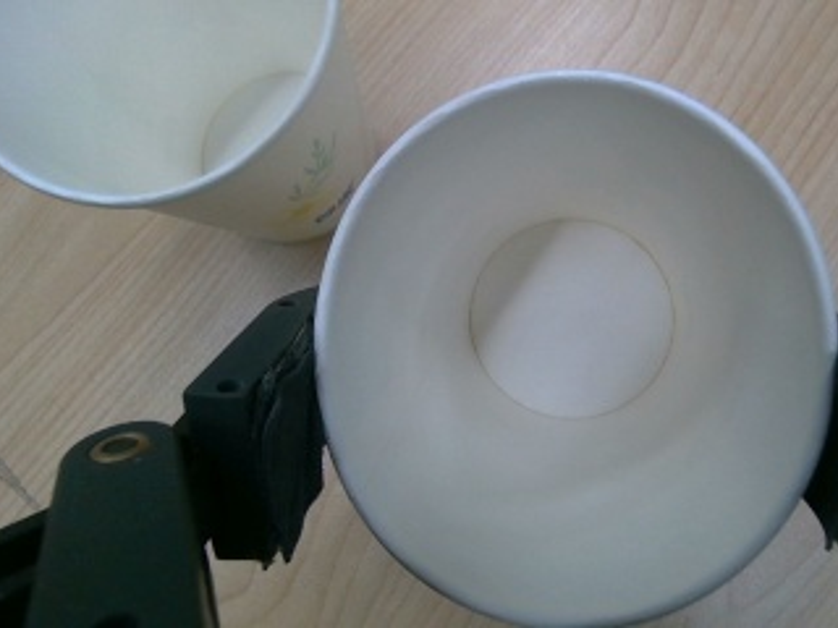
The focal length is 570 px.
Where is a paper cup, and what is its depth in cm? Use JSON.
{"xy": [574, 341], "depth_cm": 13.8}
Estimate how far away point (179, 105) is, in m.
0.164
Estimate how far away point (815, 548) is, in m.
0.162
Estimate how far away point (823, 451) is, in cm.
7.9
